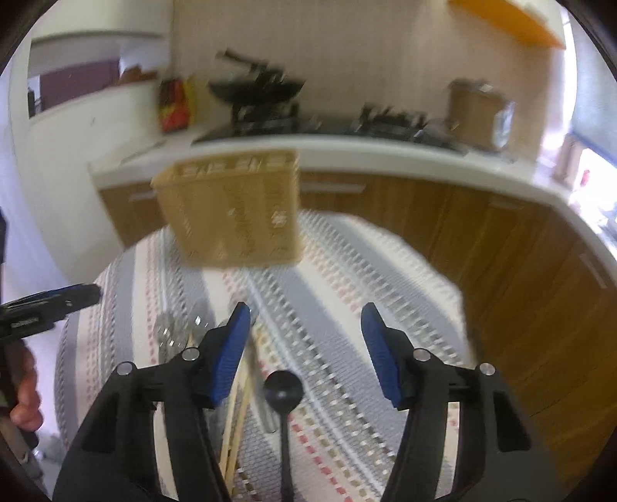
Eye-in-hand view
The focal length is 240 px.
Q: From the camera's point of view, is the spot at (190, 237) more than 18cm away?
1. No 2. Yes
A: 2
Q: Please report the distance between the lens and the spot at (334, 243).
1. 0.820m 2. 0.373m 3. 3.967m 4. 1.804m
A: 2
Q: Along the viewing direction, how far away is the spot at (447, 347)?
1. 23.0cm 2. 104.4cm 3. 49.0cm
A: 1
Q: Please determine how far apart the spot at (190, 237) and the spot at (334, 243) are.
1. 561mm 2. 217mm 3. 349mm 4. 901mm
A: 2
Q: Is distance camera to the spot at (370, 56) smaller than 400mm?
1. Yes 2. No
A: 2
